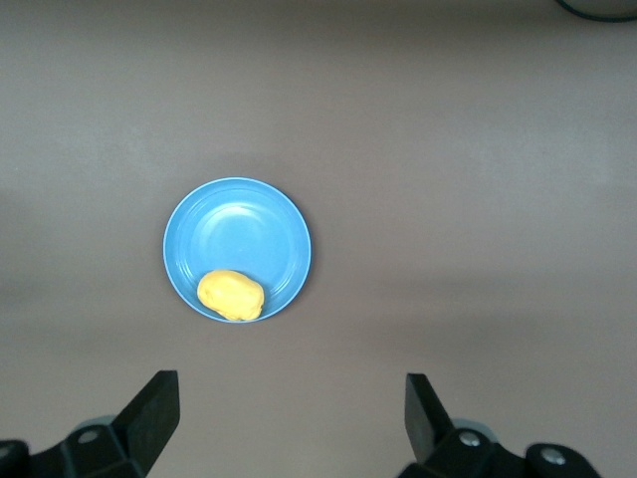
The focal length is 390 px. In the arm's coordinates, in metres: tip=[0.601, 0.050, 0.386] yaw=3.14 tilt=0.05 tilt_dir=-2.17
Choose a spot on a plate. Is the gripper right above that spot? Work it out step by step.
Plate: at (237, 224)
Spot straight below the gripper: (302, 264)
Error right in the picture ≈ -0.090 m
Error up in the picture ≈ 0.057 m
Picture right, in the arm's axes = (cos(yaw), sin(yaw)) = (cos(3.14), sin(3.14)) = (-1.000, 0.002)
Picture up, in the arm's axes = (-sin(yaw), cos(yaw)) = (-0.002, -1.000)
Move = error right * picture right + error up * picture up = -0.090 * (-1.000, 0.002) + 0.057 * (-0.002, -1.000) = (0.090, -0.057) m
Goal = tip + move = (0.601, 0.050) + (0.090, -0.057) = (0.691, -0.007) m
Distance to move = sqrt(0.090^2 + (-0.057)^2) = 0.107 m
Lined up (within 0.02 m)? 0.107 >= 0.02, so no
